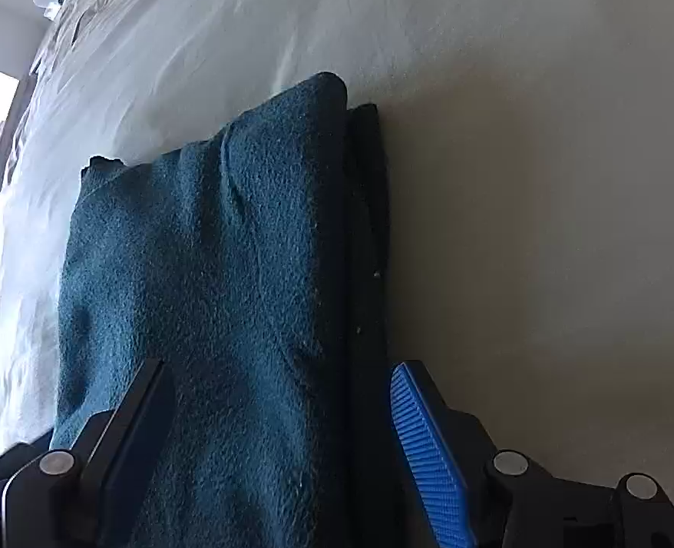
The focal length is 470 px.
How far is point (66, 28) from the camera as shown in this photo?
1.004m

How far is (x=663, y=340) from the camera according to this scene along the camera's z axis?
134 millimetres

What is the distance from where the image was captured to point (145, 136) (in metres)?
0.424

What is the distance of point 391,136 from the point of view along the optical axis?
9.14 inches

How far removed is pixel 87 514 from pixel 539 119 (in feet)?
0.665

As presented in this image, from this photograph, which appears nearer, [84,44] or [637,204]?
[637,204]

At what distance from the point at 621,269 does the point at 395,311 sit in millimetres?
99

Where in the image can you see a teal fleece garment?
(217,307)

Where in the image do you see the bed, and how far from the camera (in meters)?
(601,100), 0.164 meters

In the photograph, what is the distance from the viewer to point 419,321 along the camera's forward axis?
0.200 m

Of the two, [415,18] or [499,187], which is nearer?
[499,187]

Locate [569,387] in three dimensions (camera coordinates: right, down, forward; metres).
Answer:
(0.085, 0.041, 0.153)

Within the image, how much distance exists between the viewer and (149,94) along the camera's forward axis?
1.466ft

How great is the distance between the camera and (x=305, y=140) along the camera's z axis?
21.2 cm

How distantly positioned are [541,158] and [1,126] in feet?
7.969

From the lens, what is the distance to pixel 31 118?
0.918 m

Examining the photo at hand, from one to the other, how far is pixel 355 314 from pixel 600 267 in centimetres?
9.8

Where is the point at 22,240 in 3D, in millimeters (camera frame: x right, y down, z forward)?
(-528, -52, 675)

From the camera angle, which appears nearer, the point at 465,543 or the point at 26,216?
the point at 465,543
